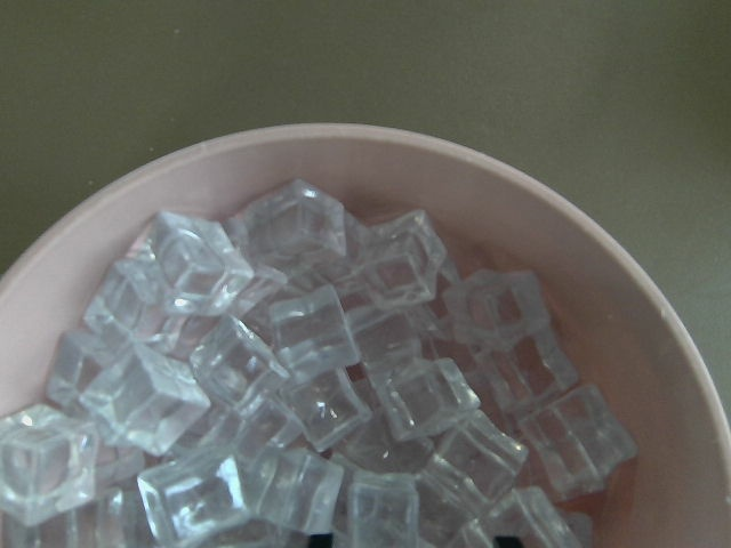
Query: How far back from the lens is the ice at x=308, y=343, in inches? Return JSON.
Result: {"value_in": 6.9}
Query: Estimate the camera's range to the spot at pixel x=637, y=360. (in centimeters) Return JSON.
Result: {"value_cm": 14.4}
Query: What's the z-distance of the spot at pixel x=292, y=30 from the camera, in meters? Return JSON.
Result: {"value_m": 0.235}
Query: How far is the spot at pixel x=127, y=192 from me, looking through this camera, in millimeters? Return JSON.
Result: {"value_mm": 130}
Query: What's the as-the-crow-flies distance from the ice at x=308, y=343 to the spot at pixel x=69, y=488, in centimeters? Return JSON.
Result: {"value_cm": 7.8}
